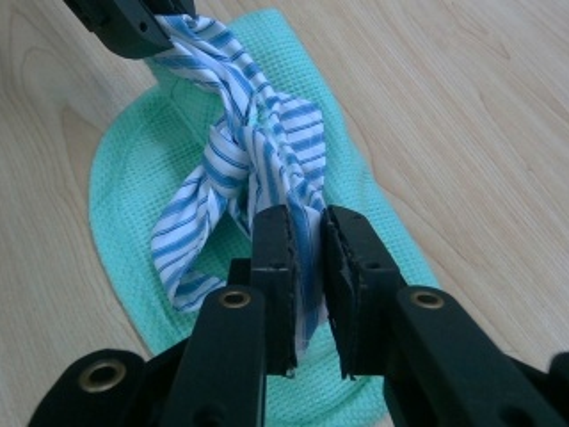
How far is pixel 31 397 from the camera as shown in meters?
0.130

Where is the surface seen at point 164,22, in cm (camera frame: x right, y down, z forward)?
(-4.1, -6.5, 13.0)

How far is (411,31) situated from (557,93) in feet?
0.363

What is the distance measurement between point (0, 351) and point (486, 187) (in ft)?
0.784

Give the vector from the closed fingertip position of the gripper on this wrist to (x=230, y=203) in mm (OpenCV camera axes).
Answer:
(-23, -10, 14)

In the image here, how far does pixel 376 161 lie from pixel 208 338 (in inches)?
6.71

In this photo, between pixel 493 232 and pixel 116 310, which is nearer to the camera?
pixel 116 310

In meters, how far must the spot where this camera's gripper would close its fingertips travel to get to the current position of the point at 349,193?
0.061

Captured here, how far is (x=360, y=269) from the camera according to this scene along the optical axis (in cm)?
7.3

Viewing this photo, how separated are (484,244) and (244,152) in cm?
14.8

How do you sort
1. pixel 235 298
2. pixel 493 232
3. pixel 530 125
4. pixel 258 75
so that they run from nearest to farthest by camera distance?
pixel 235 298 → pixel 258 75 → pixel 493 232 → pixel 530 125

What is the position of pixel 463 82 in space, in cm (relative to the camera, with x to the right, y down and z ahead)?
(11.7, -8.5, 25.5)

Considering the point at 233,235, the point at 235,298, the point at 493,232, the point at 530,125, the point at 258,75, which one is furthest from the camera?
the point at 530,125

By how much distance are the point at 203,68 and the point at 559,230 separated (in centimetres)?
20.8

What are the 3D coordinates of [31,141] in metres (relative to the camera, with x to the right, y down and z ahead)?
(-0.115, -0.033, 0.171)

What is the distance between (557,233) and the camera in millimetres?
216

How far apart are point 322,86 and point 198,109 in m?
0.064

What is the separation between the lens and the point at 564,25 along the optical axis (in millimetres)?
313

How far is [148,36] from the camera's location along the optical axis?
125 mm

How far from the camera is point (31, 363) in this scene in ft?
0.440

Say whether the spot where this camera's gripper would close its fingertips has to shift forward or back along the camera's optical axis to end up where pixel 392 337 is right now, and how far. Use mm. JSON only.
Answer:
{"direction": "back", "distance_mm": 41}

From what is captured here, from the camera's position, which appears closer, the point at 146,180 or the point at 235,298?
the point at 235,298

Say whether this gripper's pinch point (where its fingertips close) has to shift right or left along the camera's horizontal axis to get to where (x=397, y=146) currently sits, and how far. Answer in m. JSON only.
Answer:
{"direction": "right", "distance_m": 0.057}

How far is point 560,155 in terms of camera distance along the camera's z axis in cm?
24.4

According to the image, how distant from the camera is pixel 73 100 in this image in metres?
0.184

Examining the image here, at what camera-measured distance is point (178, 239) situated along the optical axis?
4.86 inches

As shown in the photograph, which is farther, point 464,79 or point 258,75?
point 464,79
